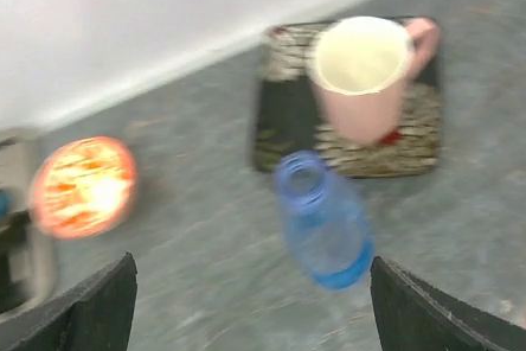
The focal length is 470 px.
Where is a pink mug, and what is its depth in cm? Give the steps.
Location: (363, 61)
Edges: (333, 125), (388, 20)
Size in the image = √((388 − 333)² + (125 − 20)²) = 119 px
Actual size ≈ 10.2 cm
Distance = focal length × actual size ÷ size in the image = 470 × 10.2 ÷ 119 = 40.3 cm
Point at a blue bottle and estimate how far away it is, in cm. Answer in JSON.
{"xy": [324, 217], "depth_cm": 27.9}
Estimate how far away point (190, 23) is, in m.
0.560
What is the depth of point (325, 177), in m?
0.258
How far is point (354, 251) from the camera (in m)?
0.339
